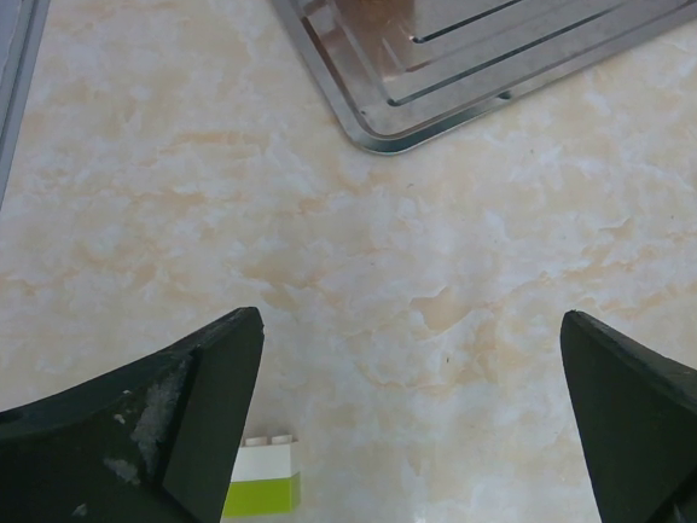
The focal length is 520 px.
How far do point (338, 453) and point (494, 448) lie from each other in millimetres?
102

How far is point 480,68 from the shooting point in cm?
41.1

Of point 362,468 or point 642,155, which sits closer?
point 362,468

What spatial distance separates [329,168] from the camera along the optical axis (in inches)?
15.78

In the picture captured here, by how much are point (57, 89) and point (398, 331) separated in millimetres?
332

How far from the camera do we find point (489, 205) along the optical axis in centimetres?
38.2

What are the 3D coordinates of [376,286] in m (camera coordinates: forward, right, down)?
(0.373, 0.021, 0.018)

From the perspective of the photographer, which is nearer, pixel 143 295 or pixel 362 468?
pixel 362 468

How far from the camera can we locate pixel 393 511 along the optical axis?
332 mm

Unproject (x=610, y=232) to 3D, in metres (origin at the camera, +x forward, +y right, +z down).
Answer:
(0.368, 0.195, -0.021)

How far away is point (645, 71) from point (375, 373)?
0.327 m

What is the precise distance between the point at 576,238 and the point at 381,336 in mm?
161

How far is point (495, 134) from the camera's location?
15.63 inches

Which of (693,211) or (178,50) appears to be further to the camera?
(178,50)

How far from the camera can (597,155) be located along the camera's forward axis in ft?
1.263

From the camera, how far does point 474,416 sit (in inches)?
13.48

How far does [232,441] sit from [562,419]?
27.5 centimetres

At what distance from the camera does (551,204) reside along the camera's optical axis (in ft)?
1.239

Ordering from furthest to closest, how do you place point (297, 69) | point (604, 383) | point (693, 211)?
point (297, 69)
point (693, 211)
point (604, 383)

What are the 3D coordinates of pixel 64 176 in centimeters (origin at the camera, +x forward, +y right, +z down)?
(41.7, -21.2, -6.4)

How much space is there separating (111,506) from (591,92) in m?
0.430

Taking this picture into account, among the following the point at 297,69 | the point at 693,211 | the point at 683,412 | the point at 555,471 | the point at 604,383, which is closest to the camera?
the point at 683,412

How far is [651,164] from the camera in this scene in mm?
379
